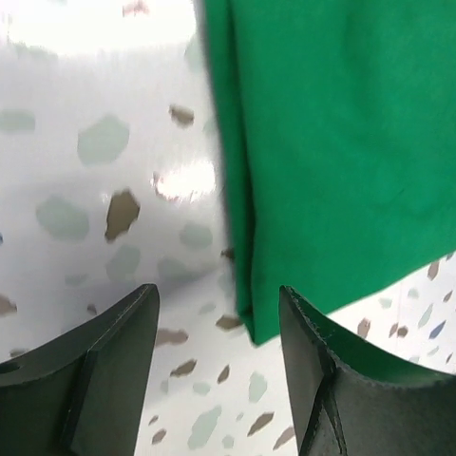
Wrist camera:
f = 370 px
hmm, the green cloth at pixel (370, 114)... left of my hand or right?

right

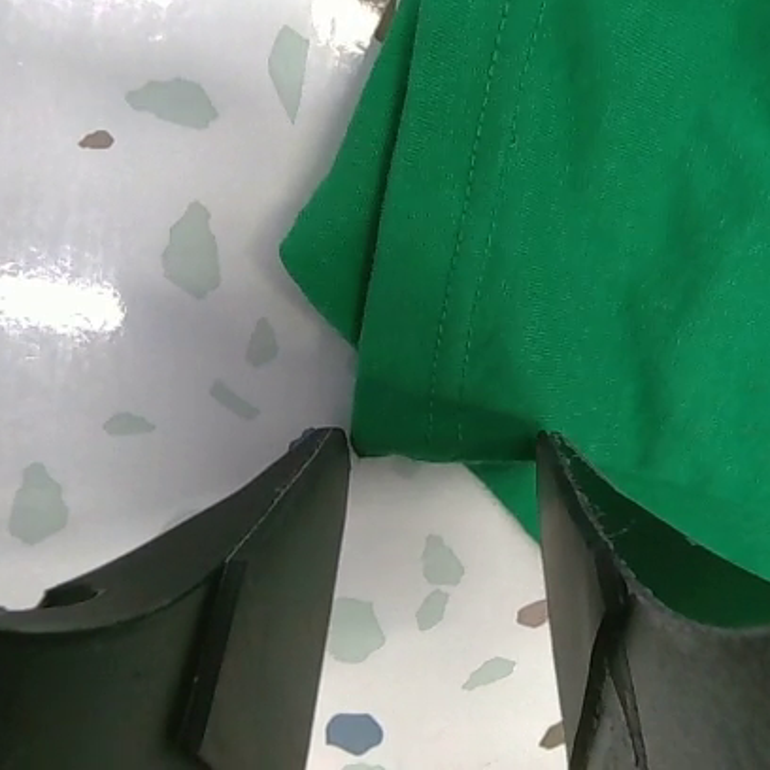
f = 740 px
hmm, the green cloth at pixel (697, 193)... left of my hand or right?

right

